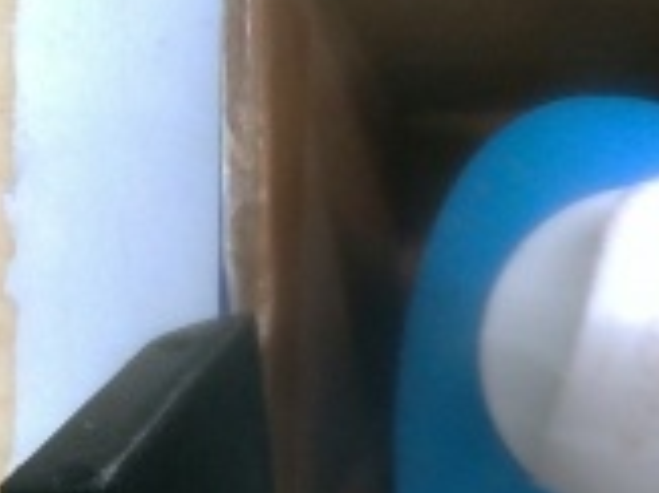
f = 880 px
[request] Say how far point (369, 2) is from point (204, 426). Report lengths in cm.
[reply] around 10.4 centimeters
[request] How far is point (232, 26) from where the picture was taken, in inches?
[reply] around 4.8 inches
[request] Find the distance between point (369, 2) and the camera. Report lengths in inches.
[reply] around 6.6 inches
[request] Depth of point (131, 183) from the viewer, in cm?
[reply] around 30.4 centimeters
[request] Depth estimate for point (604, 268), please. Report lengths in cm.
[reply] around 7.9 centimeters
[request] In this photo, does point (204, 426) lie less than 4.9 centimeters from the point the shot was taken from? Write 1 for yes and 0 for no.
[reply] 0
